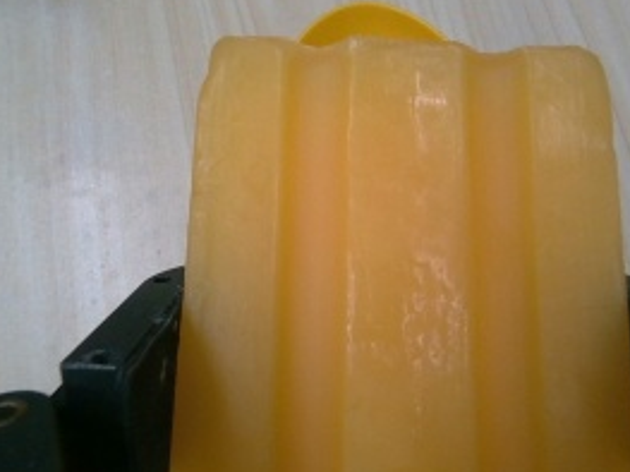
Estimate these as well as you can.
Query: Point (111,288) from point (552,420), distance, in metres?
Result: about 0.174 metres
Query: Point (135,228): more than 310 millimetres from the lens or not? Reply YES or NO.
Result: NO
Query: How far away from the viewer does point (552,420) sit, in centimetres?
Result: about 7.1 centimetres
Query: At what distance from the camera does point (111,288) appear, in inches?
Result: about 8.0 inches
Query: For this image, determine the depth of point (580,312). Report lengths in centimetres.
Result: about 7.4 centimetres
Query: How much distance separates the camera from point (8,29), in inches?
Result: about 9.3 inches
